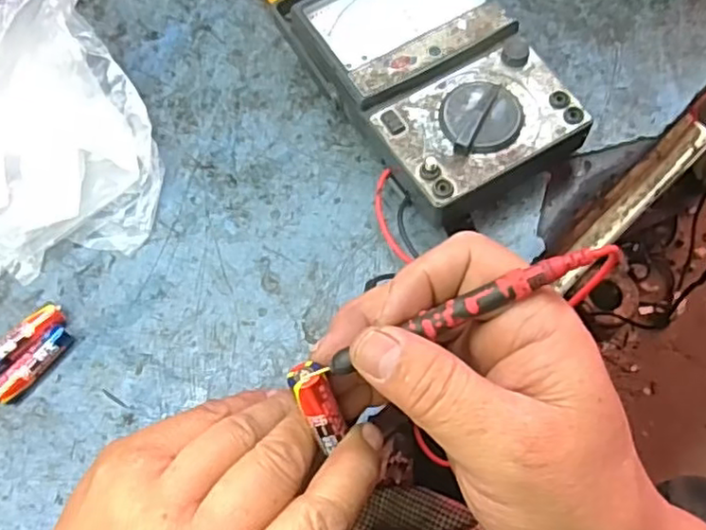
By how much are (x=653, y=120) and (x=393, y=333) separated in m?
0.279

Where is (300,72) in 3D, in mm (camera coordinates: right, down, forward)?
(-35, -130, 441)

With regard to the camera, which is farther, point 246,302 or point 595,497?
point 246,302

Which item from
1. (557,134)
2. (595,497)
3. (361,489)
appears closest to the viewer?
(595,497)

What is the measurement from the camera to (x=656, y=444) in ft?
3.691

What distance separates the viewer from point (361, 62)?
1.290ft

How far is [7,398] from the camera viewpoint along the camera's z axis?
358 millimetres

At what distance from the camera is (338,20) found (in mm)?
407

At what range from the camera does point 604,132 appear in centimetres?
40.8

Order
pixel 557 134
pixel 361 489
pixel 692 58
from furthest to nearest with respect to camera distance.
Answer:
pixel 692 58 → pixel 557 134 → pixel 361 489

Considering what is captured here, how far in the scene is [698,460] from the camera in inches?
43.36

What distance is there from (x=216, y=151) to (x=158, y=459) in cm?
23.4

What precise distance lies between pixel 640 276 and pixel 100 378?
3.532 ft

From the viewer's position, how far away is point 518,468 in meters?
0.208

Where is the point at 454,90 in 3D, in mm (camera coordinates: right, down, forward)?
(59, -102, 380)

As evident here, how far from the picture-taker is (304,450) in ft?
0.815

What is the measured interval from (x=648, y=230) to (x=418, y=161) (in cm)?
103.4

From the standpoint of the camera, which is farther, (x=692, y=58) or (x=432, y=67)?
(x=692, y=58)

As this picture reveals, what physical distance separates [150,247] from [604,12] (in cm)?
34.1

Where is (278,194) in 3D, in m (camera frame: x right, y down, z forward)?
(-0.046, -0.044, 0.407)

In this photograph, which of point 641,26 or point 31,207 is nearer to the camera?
point 31,207

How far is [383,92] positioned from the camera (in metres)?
0.376

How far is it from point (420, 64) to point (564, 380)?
0.734 ft
